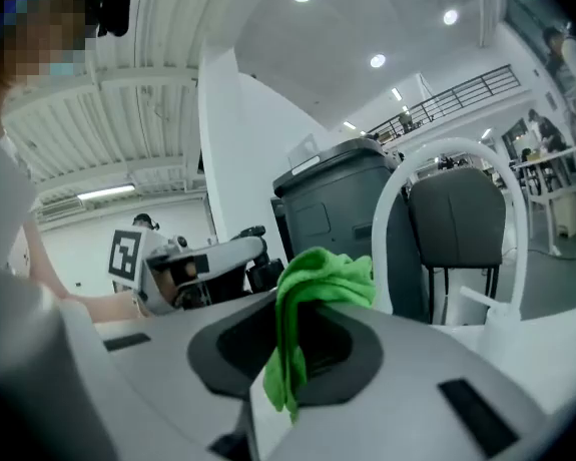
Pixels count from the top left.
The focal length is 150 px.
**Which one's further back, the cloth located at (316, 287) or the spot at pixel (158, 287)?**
spot at pixel (158, 287)

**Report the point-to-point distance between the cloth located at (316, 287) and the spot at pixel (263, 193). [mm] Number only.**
659

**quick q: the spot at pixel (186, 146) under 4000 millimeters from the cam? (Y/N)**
Y.

